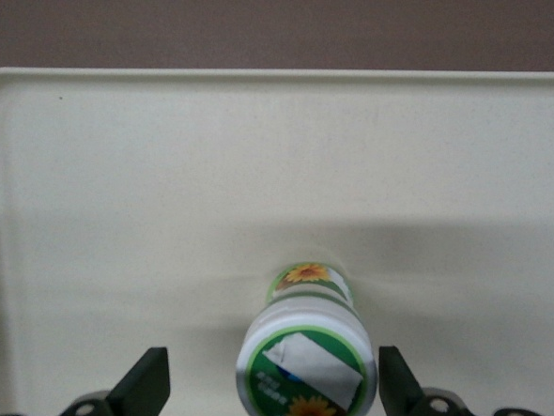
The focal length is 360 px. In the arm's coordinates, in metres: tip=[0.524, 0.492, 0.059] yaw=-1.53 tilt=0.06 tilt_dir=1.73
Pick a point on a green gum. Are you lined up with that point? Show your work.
Green gum: pixel (308, 377)
Where the gripper would land: (275, 350)
Offset right in the image ≈ 0.015 m
Offset up in the image ≈ -0.003 m
Image right, in the arm's axes = (cos(yaw), sin(yaw)) = (cos(-1.53), sin(-1.53)) = (0.041, -0.999)
Image up, in the arm's axes = (-sin(yaw), cos(yaw)) = (0.999, 0.041)
Move = offset right × image right + offset up × image up = 0.015 × (0.041, -0.999) + (-0.003) × (0.999, 0.041) = (-0.002, -0.015) m
Goal = tip + move = (0.524, 0.492) + (-0.002, -0.015) = (0.522, 0.477) m
Distance to move = √((-0.002)² + (-0.015)²) = 0.015 m
Lined up (within 0.02 m)? 0.015 < 0.02, so yes
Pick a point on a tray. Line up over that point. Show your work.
Tray: pixel (106, 187)
Where the gripper would land: (275, 350)
Offset right in the image ≈ -0.107 m
Offset up in the image ≈ 0.069 m
Image right, in the arm's axes = (cos(yaw), sin(yaw)) = (cos(-1.53), sin(-1.53)) = (0.041, -0.999)
Image up, in the arm's axes = (-sin(yaw), cos(yaw)) = (0.999, 0.041)
Move = offset right × image right + offset up × image up = -0.107 × (0.041, -0.999) + 0.069 × (0.999, 0.041) = (0.065, 0.110) m
Goal = tip + move = (0.524, 0.492) + (0.065, 0.110) = (0.589, 0.602) m
Distance to move = √(0.065² + 0.110²) = 0.128 m
Lined up to begin with (within 0.02 m)? 0.128 ≥ 0.02, so no
